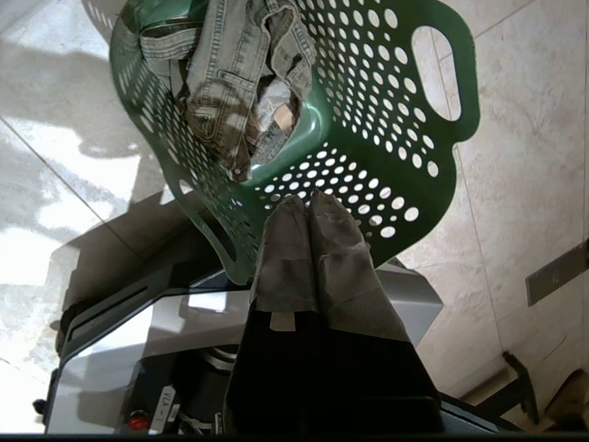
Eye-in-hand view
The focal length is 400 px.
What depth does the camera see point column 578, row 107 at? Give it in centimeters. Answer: 95.5
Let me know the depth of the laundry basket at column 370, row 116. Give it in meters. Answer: 0.587
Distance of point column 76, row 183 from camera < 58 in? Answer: Yep.
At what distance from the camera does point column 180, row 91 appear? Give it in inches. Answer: 22.4
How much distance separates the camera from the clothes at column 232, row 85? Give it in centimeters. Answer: 55.4
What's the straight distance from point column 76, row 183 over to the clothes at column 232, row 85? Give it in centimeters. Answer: 30.9
